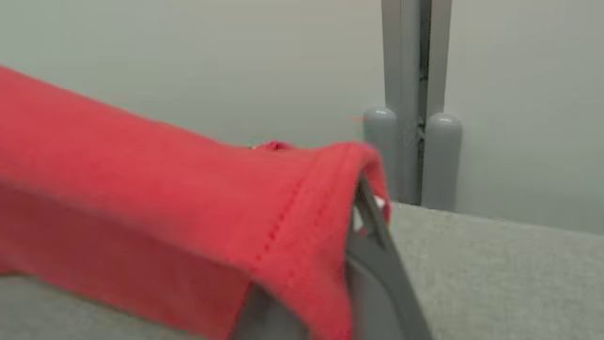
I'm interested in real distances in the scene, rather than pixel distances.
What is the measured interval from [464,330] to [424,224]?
0.065 metres

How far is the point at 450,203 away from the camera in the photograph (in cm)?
55.8

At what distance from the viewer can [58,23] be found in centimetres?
61.1

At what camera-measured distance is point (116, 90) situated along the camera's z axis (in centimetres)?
65.3

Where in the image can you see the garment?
(18, 148)

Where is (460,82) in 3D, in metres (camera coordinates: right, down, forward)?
(0.165, -0.092, 0.463)

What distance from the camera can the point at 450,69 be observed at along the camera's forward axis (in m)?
0.458

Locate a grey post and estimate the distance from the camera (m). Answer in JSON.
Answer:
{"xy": [414, 7], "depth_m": 0.432}

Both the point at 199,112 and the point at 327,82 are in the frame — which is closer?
the point at 327,82

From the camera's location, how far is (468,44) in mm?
434

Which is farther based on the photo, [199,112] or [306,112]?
[199,112]

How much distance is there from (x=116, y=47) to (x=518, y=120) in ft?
1.629

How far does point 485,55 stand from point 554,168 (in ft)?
0.516

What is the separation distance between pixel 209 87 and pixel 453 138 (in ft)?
1.000

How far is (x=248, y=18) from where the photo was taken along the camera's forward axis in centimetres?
50.2

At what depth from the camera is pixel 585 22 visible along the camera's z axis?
38.1cm

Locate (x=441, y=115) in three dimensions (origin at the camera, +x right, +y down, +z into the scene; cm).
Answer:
(15.4, -6.1, 49.4)

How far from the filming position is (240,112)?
593 millimetres
